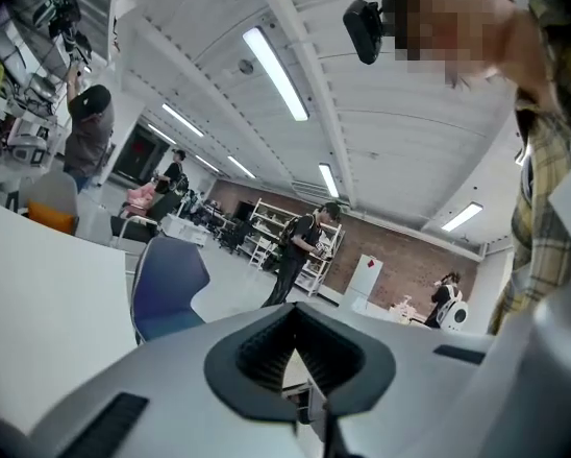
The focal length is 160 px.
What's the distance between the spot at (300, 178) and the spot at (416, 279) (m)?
Estimated: 4.18 m.

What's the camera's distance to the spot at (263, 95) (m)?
1.99 m or so.

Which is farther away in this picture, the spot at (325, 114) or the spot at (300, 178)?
I think the spot at (300, 178).

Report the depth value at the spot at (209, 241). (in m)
4.56 m or so.

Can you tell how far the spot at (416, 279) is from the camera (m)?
That's 3.19 m.

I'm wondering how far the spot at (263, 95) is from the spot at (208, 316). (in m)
It's about 3.08 m.

